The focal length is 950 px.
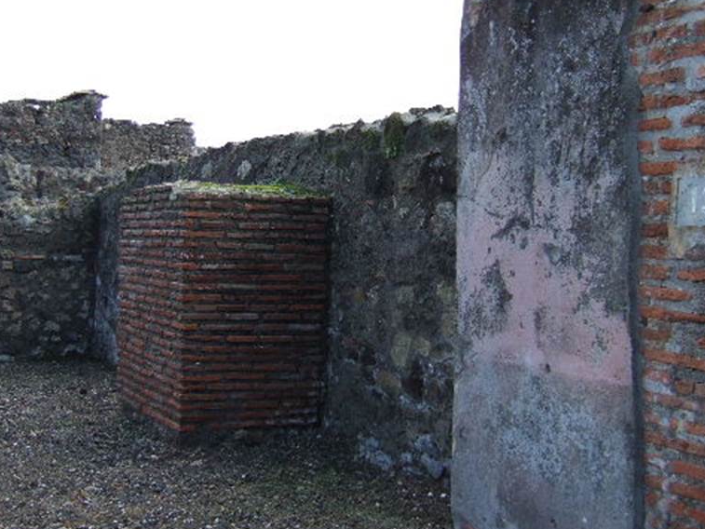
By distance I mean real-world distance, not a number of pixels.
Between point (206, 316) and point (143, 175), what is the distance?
3.89 meters

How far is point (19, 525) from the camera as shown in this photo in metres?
4.38

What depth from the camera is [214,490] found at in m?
4.81

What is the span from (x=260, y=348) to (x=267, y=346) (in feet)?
0.15

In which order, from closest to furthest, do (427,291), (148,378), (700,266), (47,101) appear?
(700,266), (427,291), (148,378), (47,101)

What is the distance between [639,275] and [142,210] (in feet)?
13.0

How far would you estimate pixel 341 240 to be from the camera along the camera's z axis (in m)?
5.57

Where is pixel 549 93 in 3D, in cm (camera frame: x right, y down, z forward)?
(63, -55, 307)

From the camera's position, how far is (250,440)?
5472 mm

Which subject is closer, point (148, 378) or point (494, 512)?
point (494, 512)

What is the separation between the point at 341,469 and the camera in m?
5.13

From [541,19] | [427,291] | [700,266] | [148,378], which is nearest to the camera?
[700,266]

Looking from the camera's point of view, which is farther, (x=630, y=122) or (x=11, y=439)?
(x=11, y=439)

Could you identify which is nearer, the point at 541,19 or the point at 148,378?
the point at 541,19

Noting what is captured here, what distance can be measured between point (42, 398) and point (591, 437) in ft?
17.5

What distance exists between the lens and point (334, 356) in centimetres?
557

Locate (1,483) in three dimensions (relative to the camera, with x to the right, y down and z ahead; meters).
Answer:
(-1.87, 1.17, 5.03)

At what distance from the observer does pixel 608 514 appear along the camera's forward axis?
2870 millimetres

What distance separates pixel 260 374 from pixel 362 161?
4.49 ft

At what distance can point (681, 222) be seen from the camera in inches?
104

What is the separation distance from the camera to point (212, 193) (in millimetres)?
5479

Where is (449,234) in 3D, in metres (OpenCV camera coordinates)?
(0.47, -0.15, 4.64)

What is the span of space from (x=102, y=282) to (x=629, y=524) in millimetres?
7068
